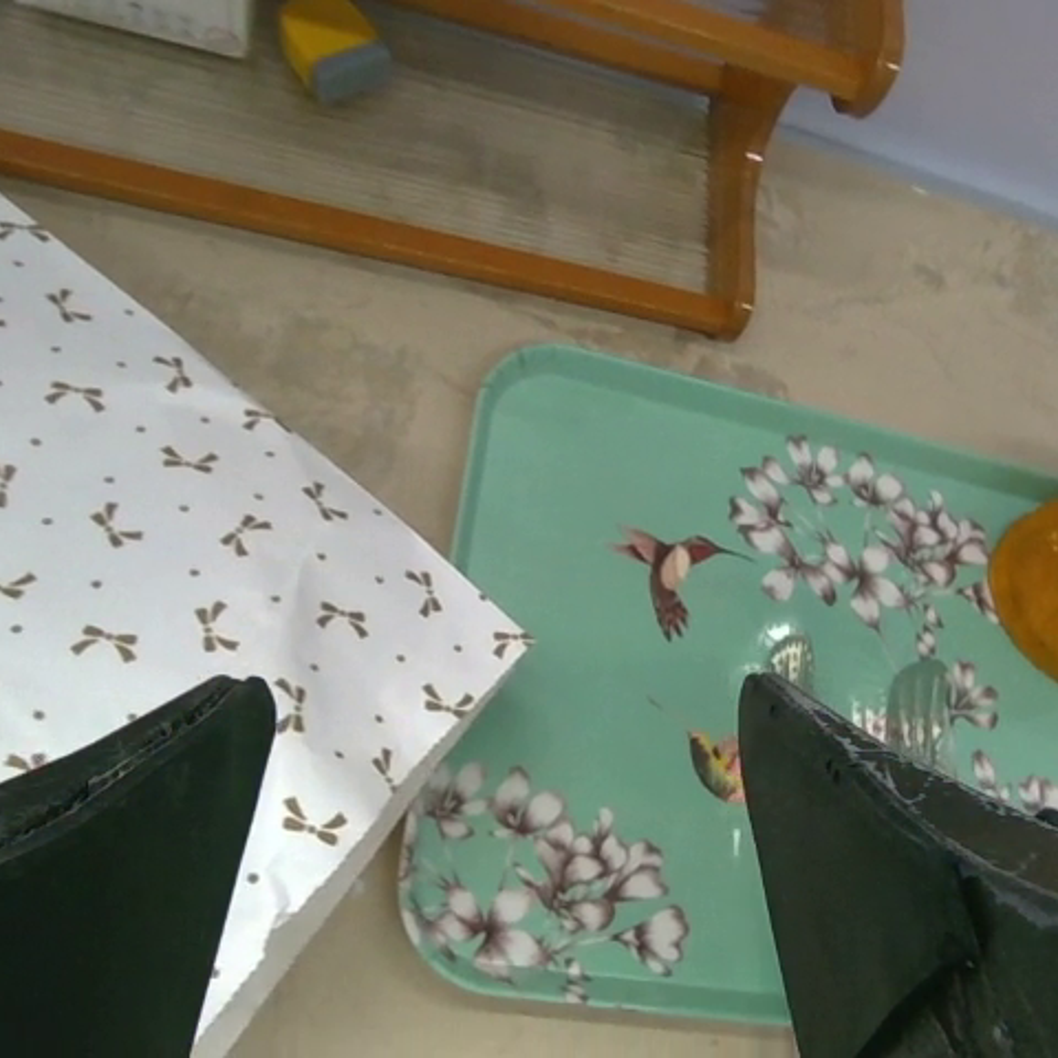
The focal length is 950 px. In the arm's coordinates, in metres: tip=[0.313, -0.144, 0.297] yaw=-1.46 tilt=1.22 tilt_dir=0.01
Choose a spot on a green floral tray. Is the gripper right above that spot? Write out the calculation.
Green floral tray: at (583, 876)
Going straight down, the gripper lands at: (378, 789)
Error right in the image ≈ 0.111 m
Error up in the image ≈ -0.019 m
Image right, in the arm's axes = (cos(yaw), sin(yaw)) = (cos(-1.46), sin(-1.46)) = (0.111, -0.994)
Image up, in the arm's axes = (-sin(yaw), cos(yaw)) = (0.994, 0.111)
Move = error right · image right + error up · image up = 0.111 · (0.111, -0.994) + (-0.019) · (0.994, 0.111) = (-0.007, -0.112) m
Target = tip + move = (0.313, -0.144) + (-0.007, -0.112) = (0.306, -0.256) m
Length of the move = √((-0.007)² + (-0.112)²) = 0.112 m
Lined up (within 0.02 m)? 0.112 ≥ 0.02, so no
